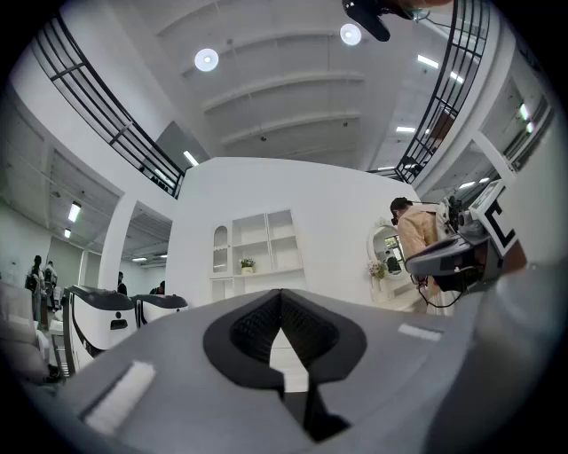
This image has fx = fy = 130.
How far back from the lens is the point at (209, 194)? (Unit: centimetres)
Approximately 209.6 centimetres.
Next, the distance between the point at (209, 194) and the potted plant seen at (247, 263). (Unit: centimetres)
Approximately 148.5 centimetres.
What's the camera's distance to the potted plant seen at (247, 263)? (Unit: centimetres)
Approximately 131.8 centimetres.
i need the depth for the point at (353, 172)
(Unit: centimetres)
Approximately 180.3 centimetres.
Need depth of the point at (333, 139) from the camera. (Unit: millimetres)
Approximately 4611 millimetres.
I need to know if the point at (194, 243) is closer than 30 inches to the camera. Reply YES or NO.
NO.
